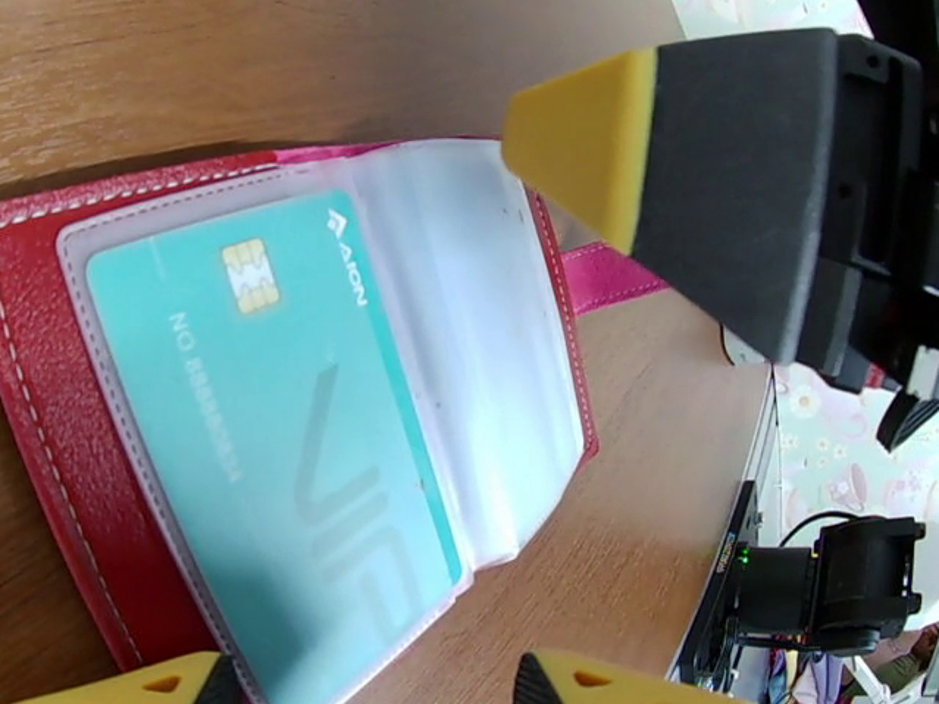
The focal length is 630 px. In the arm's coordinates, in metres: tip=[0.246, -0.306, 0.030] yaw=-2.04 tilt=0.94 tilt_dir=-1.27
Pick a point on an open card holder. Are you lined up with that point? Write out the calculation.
Open card holder: at (44, 388)
Going straight down, the gripper lands at: (320, 643)
Error right in the image ≈ -0.049 m
Error up in the image ≈ 0.044 m
Image right, in the arm's axes = (cos(yaw), sin(yaw)) = (cos(-2.04), sin(-2.04)) = (-0.452, -0.892)
Image up, in the arm's axes = (-sin(yaw), cos(yaw)) = (0.892, -0.452)
Move = error right · image right + error up · image up = -0.049 · (-0.452, -0.892) + 0.044 · (0.892, -0.452) = (0.061, 0.024) m
New position = tip + move = (0.246, -0.306) + (0.061, 0.024) = (0.307, -0.282) m
Length of the move = √(0.061² + 0.024²) = 0.066 m
Lined up (within 0.02 m)? 0.066 ≥ 0.02, so no
